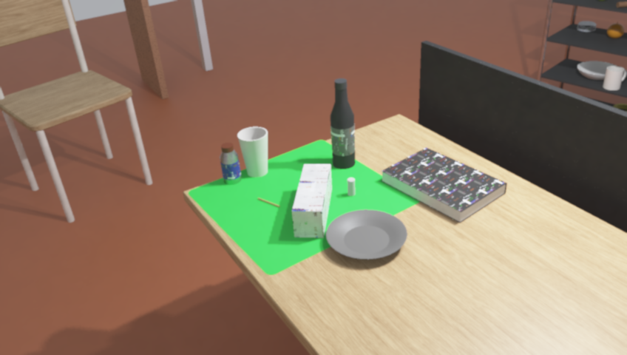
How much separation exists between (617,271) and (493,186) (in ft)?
1.043

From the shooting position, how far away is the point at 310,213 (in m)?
1.206

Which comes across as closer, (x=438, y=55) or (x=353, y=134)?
(x=353, y=134)

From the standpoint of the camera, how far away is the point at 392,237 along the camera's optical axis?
47.65 inches

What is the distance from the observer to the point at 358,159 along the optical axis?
1.514m

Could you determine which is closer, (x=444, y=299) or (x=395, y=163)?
(x=444, y=299)

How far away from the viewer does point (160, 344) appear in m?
1.811

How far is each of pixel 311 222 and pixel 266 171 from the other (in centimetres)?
30.5

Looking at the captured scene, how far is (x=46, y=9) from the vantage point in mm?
2436

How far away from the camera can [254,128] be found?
1.462 metres

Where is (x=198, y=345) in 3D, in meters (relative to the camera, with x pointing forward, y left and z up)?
(1.796, 0.360, -0.527)

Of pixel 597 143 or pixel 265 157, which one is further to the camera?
pixel 265 157

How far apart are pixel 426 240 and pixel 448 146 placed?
415 mm

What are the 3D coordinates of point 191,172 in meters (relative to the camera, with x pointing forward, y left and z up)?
(2.708, 0.578, 0.023)

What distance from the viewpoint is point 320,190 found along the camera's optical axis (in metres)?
1.267

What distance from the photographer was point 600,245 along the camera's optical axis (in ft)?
3.808

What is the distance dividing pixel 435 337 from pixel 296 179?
594mm
